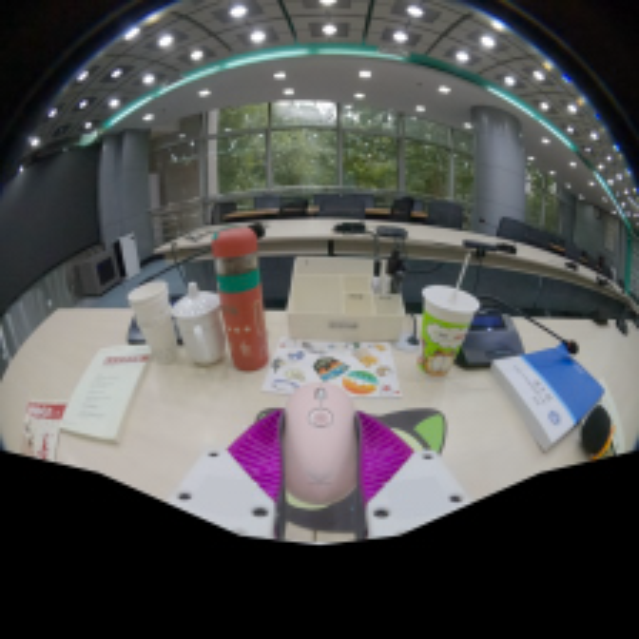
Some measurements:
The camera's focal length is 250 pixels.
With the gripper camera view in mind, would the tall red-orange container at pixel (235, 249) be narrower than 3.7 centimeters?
No.

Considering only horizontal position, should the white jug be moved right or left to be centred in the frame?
right

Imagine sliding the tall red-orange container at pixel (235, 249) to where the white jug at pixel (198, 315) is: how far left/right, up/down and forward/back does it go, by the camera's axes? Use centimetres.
left by 7.3, down by 8.5, forward by 4.1

